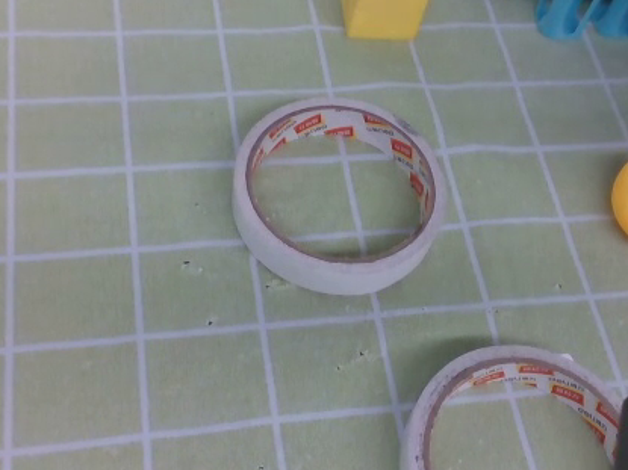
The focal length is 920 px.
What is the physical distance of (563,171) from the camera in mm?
464

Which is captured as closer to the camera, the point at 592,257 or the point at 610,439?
the point at 610,439

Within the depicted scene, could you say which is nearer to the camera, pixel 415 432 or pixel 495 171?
pixel 415 432

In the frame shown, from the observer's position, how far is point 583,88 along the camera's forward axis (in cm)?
49.8

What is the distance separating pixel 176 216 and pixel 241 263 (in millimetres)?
38

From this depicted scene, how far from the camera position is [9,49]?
45.9 centimetres

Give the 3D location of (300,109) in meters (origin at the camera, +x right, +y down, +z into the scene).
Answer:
(-0.007, -0.060, 0.440)

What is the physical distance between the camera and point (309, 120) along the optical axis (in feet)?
1.457

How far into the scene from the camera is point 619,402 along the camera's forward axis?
37.9 centimetres

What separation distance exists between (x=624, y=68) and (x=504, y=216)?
13.5 cm

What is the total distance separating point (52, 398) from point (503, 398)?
0.604ft

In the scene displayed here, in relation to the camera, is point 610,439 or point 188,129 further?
point 188,129

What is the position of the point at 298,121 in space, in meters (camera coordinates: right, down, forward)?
(-0.007, -0.055, 0.442)

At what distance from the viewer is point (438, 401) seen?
36.7cm

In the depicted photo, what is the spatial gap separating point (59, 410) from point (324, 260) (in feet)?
0.399

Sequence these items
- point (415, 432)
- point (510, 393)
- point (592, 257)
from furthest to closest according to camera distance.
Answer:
1. point (592, 257)
2. point (510, 393)
3. point (415, 432)

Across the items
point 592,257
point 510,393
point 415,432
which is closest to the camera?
point 415,432

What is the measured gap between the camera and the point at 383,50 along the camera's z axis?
0.493 metres

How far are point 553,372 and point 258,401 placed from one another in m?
0.124

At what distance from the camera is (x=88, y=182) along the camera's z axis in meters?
0.422

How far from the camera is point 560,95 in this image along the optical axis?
49.2 centimetres

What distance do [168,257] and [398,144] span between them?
12.4cm

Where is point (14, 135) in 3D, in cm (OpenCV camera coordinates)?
(-13.8, -4.6, 43.1)
